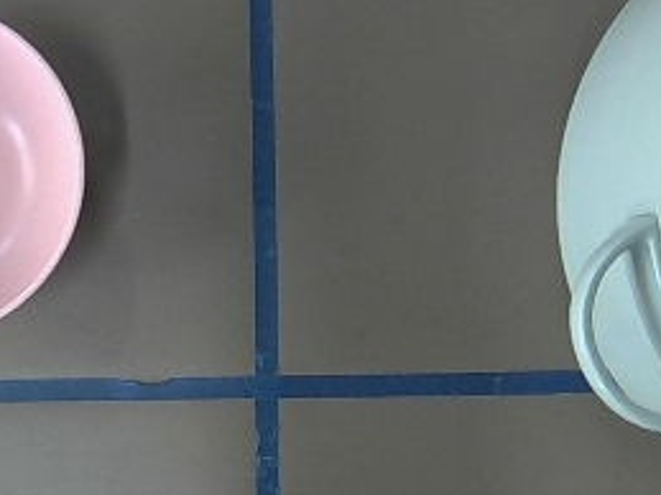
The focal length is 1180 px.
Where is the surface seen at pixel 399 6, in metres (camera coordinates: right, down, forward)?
(0.028, -0.103, 0.521)

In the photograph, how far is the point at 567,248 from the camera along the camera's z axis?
19.02 inches

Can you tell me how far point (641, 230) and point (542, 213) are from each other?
0.122 meters

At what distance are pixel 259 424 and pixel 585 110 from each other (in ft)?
0.602

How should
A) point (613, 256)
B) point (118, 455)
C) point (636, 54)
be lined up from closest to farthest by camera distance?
point (613, 256) → point (636, 54) → point (118, 455)

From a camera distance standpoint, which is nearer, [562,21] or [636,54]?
[636,54]

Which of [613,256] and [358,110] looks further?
[358,110]

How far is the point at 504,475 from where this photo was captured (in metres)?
0.519

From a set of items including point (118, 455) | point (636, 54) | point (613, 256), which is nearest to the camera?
point (613, 256)

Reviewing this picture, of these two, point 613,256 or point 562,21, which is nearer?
point 613,256

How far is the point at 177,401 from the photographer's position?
19.85 inches

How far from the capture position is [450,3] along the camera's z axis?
20.61 inches

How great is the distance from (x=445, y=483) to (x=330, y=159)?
0.148 m

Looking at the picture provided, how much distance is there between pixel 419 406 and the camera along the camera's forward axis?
51.6 centimetres

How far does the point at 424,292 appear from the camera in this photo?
0.518 m

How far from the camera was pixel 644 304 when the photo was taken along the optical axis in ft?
1.353

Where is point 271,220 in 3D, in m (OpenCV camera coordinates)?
(-0.025, -0.012, 0.512)

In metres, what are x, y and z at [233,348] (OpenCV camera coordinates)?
(-0.042, 0.043, 0.508)

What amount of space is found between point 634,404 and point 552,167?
0.153m

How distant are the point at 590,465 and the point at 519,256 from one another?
0.310 ft

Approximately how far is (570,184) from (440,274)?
71 millimetres

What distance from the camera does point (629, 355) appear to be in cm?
42.6

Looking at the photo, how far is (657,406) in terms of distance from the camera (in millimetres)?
425
